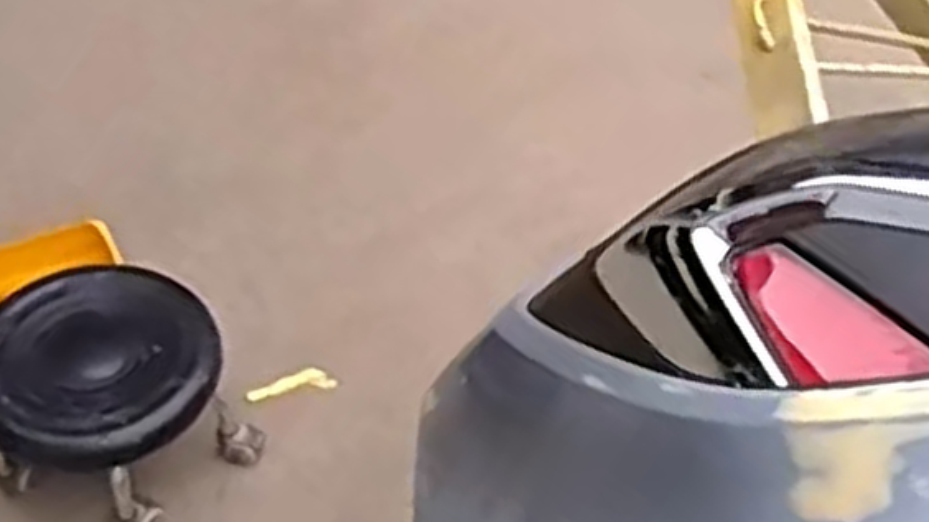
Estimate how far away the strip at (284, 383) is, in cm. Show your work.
Edge pixels: (243, 398), (336, 380)
True span ~ 13.6 cm
Span in pixels = sqrt((336 - 243)**2 + (398 - 380)**2) = 95 px
Focal length ~ 1230 px
Distance from the camera = focal length * true span / span in pixels = 1230 * 13.6 / 95 = 176.1 cm
